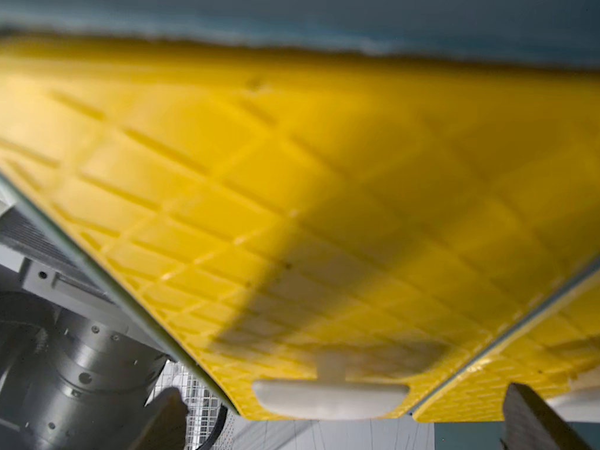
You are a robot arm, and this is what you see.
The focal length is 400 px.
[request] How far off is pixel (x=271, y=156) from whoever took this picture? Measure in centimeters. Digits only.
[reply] 4.4
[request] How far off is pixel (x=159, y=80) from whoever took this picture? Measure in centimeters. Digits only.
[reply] 3.7
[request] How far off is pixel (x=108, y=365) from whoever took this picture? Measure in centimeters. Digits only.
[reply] 20.4
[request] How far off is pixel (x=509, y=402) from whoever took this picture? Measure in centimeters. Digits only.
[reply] 8.5
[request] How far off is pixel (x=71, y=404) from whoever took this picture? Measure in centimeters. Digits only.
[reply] 20.1
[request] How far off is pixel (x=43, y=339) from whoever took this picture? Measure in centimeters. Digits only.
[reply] 20.5
